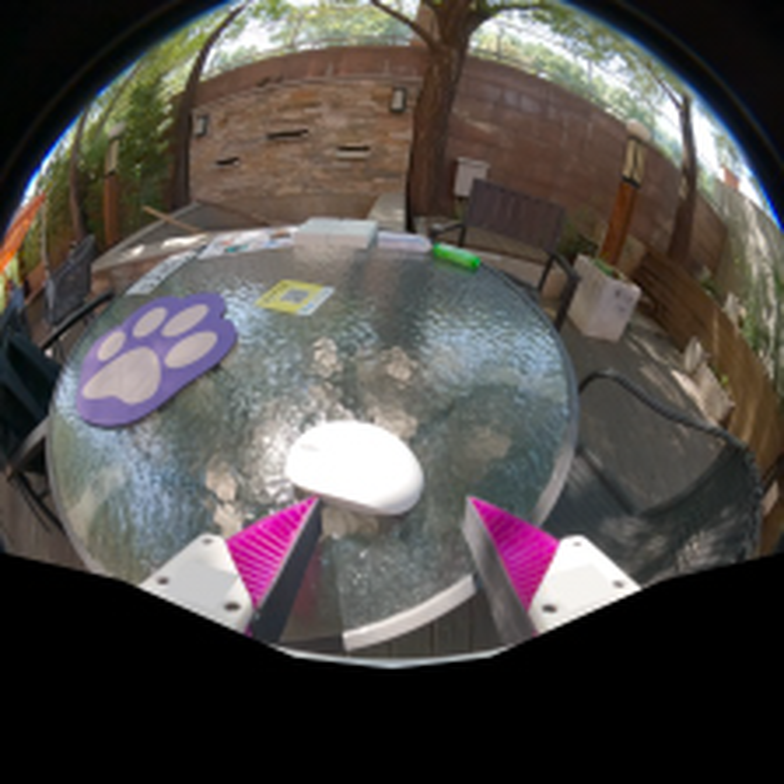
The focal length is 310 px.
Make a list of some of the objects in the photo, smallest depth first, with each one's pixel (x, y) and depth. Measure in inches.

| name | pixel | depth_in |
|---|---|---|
| white computer mouse | [351, 463] | 7.9 |
| yellow card | [292, 299] | 15.3 |
| green marker | [449, 253] | 21.1 |
| white box | [337, 232] | 21.3 |
| black patio chair | [523, 218] | 47.0 |
| white box | [600, 306] | 69.3 |
| white box | [470, 169] | 97.1 |

